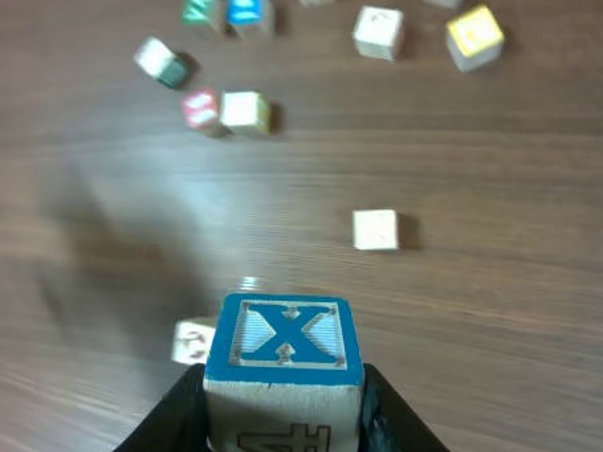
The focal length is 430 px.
Judging by depth only, is the point at [293, 253] nearer to the viewer than the point at [134, 13]?
yes
Ranking the point at [13, 43] and the point at [445, 174] by distance from the camera, which comes out farther?
the point at [13, 43]
Depth estimate for the point at [484, 52], please. [inches] No need to be exact.
13 inches
Range to the point at [293, 207] (inches)? No need to be exact.
15 inches
Work out how far the point at [472, 92] is from the camera's viewpoint. [inches] No need to be exact.
14 inches
How far does the point at [134, 13] sit from the point at [445, 174] (inches)? No need to be exact.
15 inches
